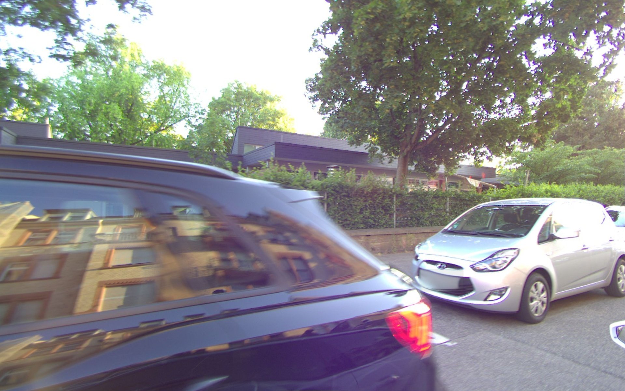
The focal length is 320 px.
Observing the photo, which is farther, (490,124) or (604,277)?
(490,124)

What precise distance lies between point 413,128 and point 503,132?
3.79 meters

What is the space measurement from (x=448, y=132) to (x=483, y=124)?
1.84m

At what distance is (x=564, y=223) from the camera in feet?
15.0

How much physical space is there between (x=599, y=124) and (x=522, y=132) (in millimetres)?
39107

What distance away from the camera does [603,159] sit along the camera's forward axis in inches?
943

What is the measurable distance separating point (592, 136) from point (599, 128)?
12.3ft

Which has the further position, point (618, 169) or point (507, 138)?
point (618, 169)

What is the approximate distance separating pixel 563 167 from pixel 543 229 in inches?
829

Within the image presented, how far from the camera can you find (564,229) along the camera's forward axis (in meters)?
4.39

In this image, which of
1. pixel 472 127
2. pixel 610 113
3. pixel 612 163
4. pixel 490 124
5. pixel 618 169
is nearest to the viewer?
pixel 472 127

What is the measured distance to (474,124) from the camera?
34.6 feet

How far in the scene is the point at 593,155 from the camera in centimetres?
2423

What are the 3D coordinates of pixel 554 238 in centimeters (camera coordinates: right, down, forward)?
(339, 55, 454)

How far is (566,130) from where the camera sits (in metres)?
35.0

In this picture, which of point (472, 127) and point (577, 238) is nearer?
point (577, 238)

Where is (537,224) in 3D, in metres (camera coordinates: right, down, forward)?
(3.13, 0.36, 4.49)

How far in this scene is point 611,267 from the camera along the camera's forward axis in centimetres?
530

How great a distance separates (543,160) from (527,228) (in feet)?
71.0

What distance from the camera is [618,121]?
36.3 m

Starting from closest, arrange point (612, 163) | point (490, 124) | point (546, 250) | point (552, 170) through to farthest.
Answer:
1. point (546, 250)
2. point (490, 124)
3. point (552, 170)
4. point (612, 163)

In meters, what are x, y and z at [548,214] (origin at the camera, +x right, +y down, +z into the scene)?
(3.34, 0.23, 4.57)

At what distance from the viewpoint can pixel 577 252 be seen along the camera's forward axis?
15.3ft
